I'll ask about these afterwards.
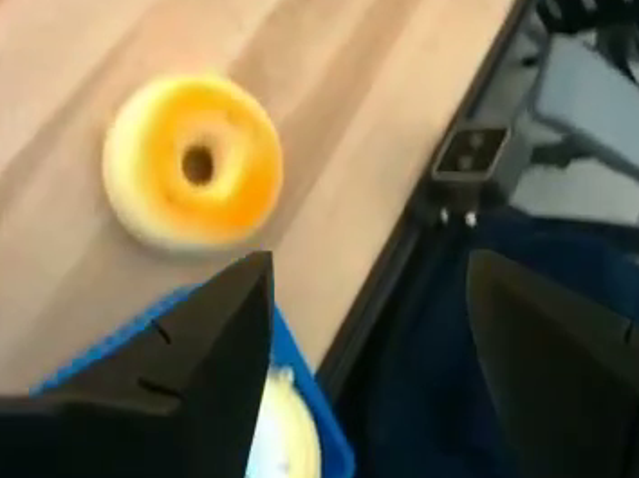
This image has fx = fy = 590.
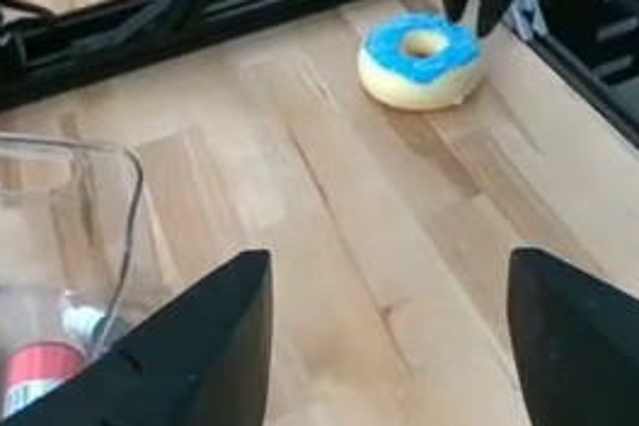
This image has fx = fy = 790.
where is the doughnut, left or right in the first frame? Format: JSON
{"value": "left"}
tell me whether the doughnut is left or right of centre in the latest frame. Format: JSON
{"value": "right"}
